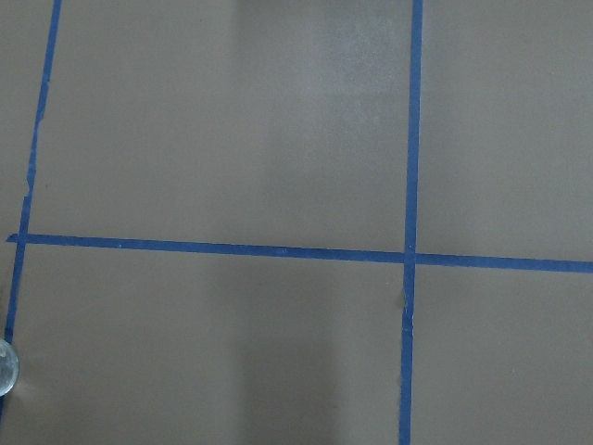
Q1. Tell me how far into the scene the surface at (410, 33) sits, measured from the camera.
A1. I'd estimate 427 mm.

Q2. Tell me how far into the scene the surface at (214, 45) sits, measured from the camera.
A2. I'd estimate 453 mm.

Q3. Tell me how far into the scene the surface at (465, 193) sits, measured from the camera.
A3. I'd estimate 401 mm.

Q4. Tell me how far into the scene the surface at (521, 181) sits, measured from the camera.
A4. I'd estimate 396 mm.

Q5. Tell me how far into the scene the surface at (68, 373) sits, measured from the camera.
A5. I'd estimate 429 mm.

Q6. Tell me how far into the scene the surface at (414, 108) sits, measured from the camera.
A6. I'd estimate 417 mm.

